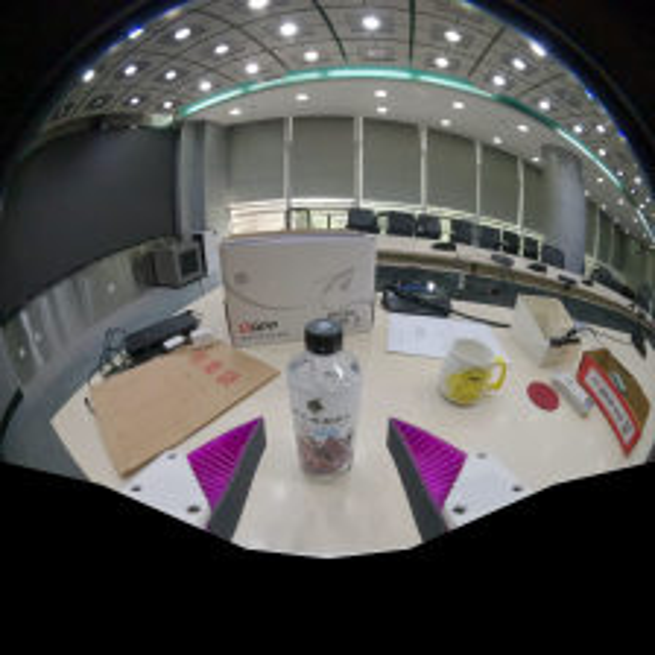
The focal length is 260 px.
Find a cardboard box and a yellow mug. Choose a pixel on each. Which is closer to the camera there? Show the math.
Cardboard box: pixel (276, 282), depth ~ 47.9 cm
Yellow mug: pixel (466, 375), depth ~ 34.2 cm
Compare the depths: 34.2 < 47.9
Closer to the camera: yellow mug
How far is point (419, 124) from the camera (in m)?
3.715
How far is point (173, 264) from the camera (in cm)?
322.1
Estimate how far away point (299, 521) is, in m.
0.207
